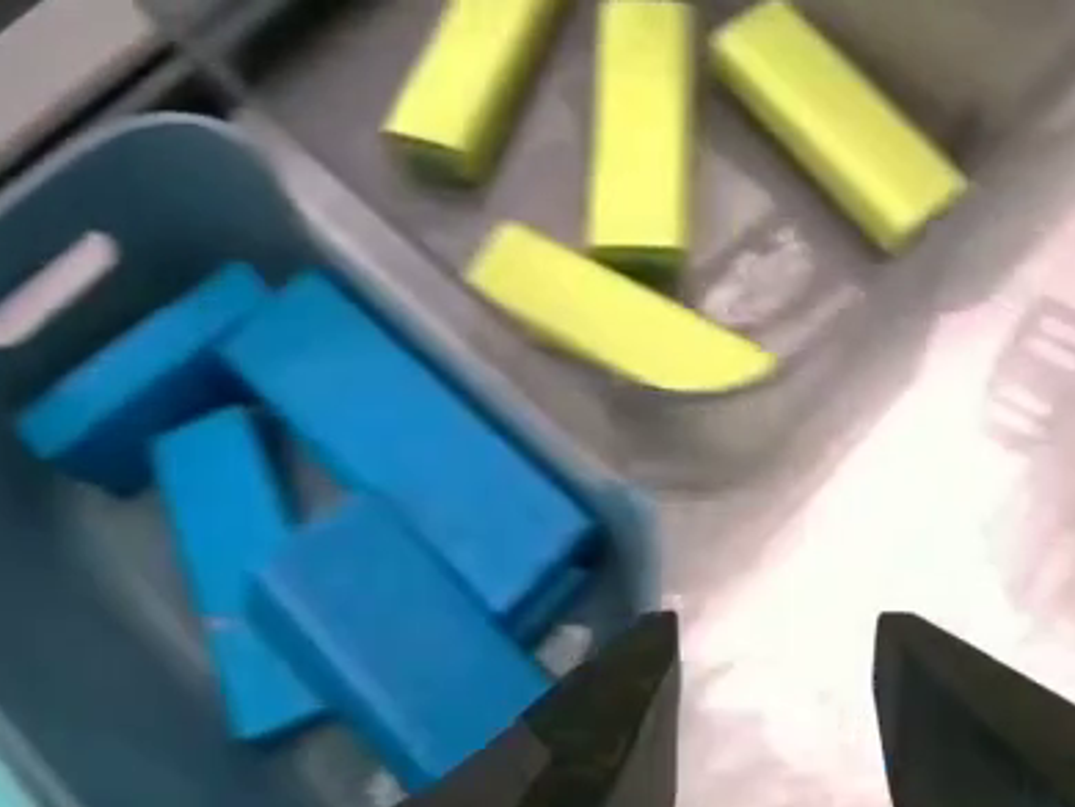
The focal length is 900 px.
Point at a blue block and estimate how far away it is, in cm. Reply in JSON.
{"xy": [150, 384], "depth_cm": 19.6}
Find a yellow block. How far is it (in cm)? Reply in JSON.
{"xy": [877, 166], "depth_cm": 22.7}
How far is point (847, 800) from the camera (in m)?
0.202
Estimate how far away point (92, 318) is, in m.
0.199
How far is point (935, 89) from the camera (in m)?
0.246
